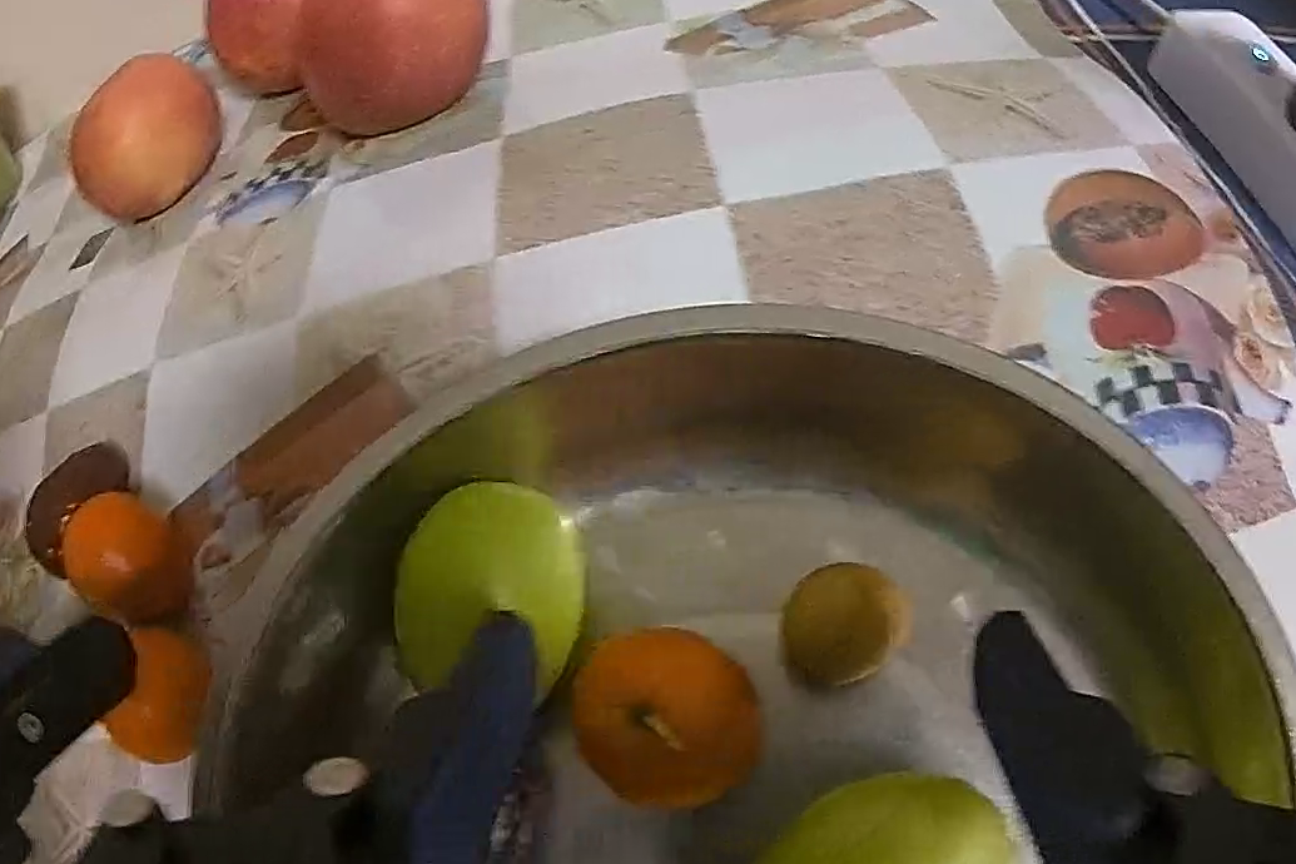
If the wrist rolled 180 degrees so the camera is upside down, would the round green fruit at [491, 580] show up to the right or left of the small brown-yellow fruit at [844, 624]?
Right
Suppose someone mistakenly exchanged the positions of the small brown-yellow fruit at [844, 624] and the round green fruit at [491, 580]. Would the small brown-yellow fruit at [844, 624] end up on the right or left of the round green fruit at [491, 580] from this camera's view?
Left
